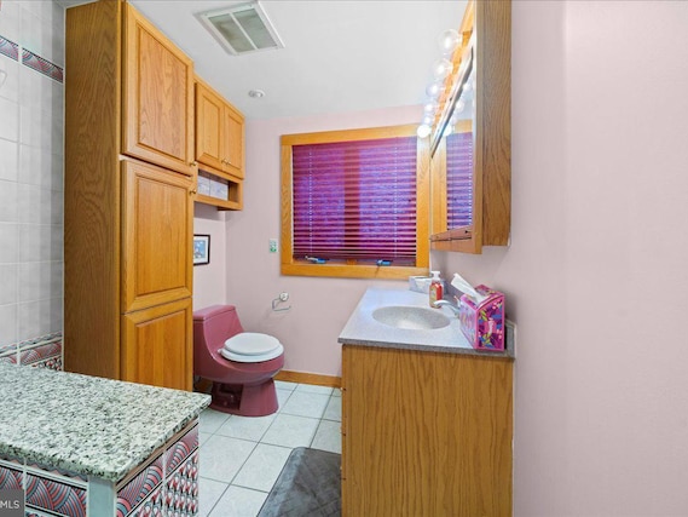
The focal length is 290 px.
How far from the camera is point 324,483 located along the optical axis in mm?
1413

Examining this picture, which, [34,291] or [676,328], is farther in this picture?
[34,291]

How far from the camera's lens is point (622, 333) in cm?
57

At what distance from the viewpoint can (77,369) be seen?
127cm

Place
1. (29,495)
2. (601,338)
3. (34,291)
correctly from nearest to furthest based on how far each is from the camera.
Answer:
(29,495), (601,338), (34,291)

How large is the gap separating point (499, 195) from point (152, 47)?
1703 mm

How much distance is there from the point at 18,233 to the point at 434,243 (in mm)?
2091

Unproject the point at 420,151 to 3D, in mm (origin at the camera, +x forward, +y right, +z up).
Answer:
(2305, 579, 825)

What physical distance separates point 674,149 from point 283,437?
1994 millimetres

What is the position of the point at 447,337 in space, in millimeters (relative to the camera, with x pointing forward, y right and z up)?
(1133, 388, -298)

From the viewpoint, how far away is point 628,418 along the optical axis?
0.56 m

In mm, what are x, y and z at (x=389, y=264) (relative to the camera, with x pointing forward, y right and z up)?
(2417, 364, -49)

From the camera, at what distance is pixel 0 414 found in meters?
0.52

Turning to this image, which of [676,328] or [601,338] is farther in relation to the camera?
[601,338]

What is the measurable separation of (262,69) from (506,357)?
2.03 metres

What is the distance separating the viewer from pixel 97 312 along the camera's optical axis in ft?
4.09

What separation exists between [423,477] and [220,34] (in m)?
2.21

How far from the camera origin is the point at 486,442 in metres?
1.02

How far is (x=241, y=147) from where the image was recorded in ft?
7.98

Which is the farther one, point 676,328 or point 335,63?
point 335,63

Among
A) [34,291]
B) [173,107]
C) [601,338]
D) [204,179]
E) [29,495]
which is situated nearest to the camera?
[29,495]

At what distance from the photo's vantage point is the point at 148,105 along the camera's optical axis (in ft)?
4.43

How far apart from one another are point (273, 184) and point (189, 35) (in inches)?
46.0
